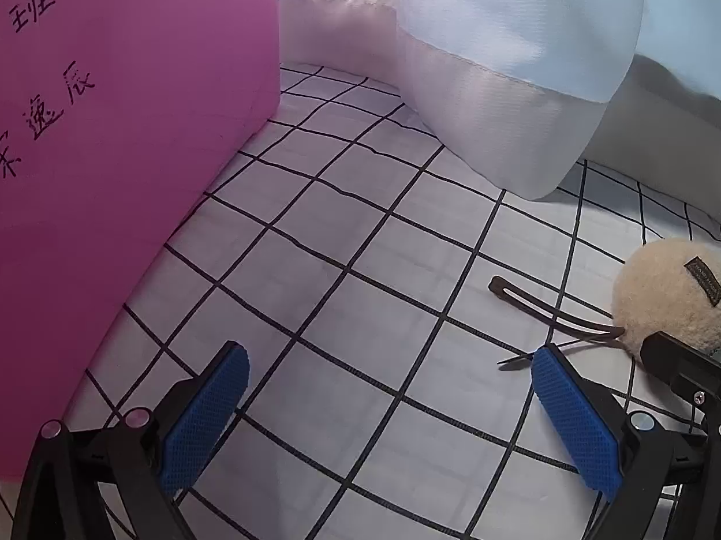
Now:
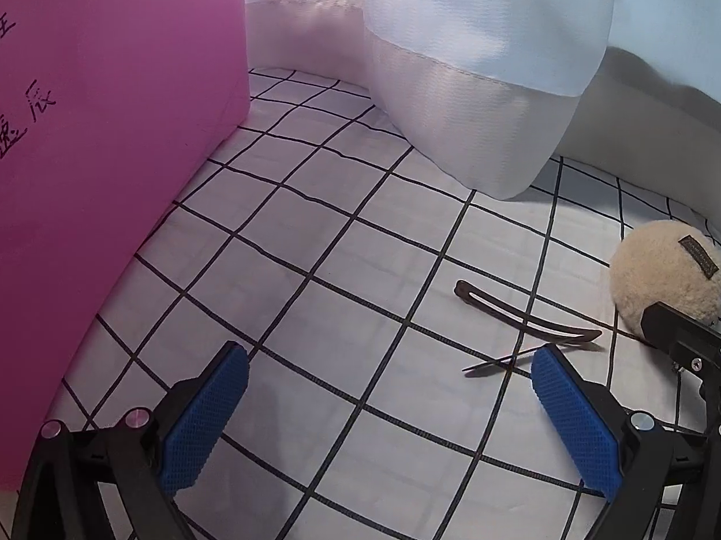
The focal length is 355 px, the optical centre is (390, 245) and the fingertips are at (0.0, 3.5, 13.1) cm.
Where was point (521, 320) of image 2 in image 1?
[551, 316]
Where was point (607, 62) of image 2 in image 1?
[634, 70]
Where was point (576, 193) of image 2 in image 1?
[600, 196]
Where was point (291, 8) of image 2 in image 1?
[320, 4]
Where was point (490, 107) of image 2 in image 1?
[523, 109]
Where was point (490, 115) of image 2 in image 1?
[522, 117]
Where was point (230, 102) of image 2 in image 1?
[259, 95]
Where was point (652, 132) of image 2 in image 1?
[673, 139]
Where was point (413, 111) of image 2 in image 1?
[445, 111]
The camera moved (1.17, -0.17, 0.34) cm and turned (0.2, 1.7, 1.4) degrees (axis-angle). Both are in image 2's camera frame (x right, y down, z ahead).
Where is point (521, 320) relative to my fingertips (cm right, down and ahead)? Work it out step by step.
Same point in image 1: (551, 316)
Lens distortion: too large to triangulate
Estimated depth ≈ 14.4 cm
Right of the camera ≈ 5.7 cm
Down from the camera ≈ 3.2 cm
Offset = (right, down, depth) - fingertips = (5.7, 3.2, 14.4) - (0.0, 3.5, 13.1) = (5.7, -0.3, 1.3) cm
If I closed now, would that point be between the fingertips? no
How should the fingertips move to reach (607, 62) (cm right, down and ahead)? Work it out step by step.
Same point in image 1: (634, 70)
Lens distortion: too large to triangulate
Estimated depth ≈ 17.1 cm
Right of the camera ≈ 13.7 cm
Down from the camera ≈ -11.6 cm
Offset = (right, down, depth) - fingertips = (13.7, -11.6, 17.1) - (0.0, 3.5, 13.1) = (13.7, -15.1, 4.0) cm
If I closed now, would that point be between the fingertips? no
